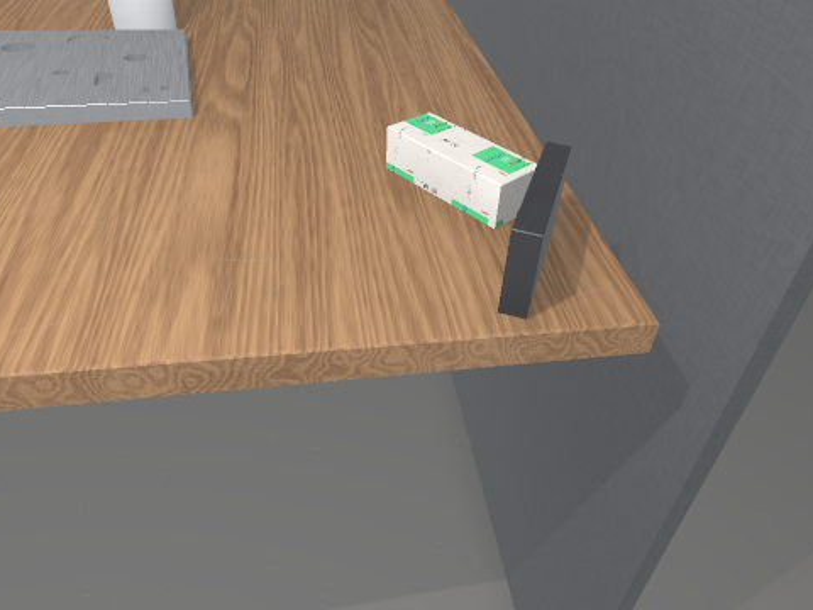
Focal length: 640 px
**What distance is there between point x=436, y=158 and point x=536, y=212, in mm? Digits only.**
143

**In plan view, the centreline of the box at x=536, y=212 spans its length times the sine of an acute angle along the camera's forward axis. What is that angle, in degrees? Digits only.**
71

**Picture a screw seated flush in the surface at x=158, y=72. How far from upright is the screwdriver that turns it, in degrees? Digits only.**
0

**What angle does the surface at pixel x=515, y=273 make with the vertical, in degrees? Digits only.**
0

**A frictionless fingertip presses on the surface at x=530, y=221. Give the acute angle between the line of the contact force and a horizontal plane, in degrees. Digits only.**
90

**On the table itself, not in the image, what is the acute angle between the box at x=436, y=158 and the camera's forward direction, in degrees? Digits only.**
45

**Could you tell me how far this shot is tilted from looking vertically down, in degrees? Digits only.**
50

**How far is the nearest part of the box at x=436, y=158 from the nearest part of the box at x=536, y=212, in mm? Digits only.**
6

